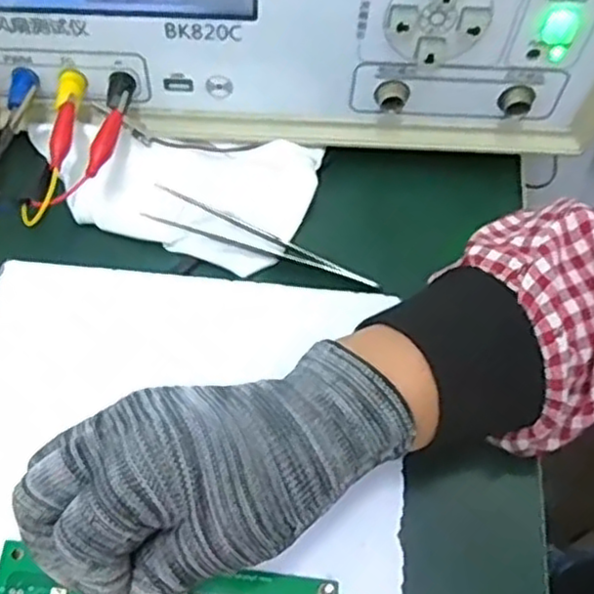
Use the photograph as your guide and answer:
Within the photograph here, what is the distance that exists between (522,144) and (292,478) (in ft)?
0.76

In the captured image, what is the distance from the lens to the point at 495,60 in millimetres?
344

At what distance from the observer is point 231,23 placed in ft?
1.09

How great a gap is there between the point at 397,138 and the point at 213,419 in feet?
0.69

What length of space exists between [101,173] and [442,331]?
0.19 m

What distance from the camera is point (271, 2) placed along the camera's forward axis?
1.353 feet

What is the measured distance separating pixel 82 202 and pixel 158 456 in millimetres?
188

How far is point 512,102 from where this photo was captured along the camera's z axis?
363mm

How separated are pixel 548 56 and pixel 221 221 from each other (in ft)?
0.54

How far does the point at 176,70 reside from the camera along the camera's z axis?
1.158 feet

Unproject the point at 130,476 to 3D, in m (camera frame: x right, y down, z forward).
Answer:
(-0.054, 0.058, 0.212)

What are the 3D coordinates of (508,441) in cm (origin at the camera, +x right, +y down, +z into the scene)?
(8.8, 6.2, 29.7)

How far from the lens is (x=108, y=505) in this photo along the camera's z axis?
0.21 m

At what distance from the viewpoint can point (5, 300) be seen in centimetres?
31.9

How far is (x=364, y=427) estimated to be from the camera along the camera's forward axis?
24.9 cm

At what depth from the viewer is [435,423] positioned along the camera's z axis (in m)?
0.26

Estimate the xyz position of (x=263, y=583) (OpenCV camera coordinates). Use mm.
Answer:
(-14, 113, 259)
